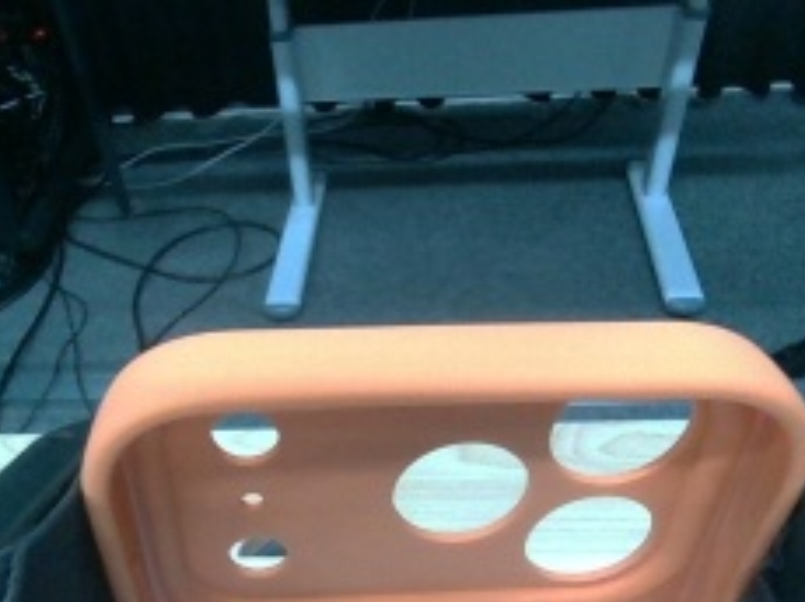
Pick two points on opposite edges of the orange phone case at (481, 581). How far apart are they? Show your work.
True span ≈ 7.0 cm
Endpoints: (110, 581), (747, 581)
Span in pixels = 747 - 110 = 637 px
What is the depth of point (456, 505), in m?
0.376
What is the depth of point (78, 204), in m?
1.809
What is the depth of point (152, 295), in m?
1.553
